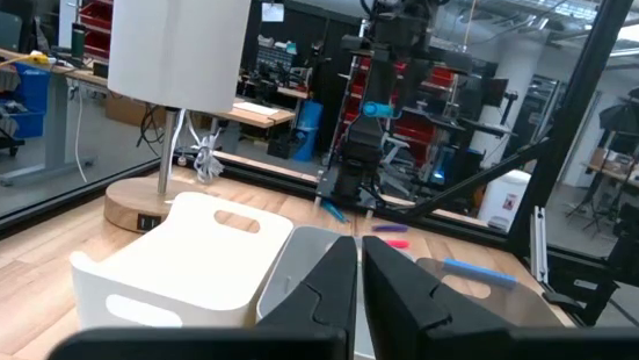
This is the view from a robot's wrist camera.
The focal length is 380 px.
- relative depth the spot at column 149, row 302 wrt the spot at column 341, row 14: -324.8cm.
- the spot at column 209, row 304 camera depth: 26.4cm.
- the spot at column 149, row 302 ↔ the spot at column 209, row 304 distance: 4.1cm.
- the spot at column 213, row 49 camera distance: 45.7cm.
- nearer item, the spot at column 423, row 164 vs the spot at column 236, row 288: The spot at column 236, row 288.
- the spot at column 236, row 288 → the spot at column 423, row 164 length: 335.4cm.
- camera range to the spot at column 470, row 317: 6.0cm.
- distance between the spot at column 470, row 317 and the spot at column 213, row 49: 46.1cm.
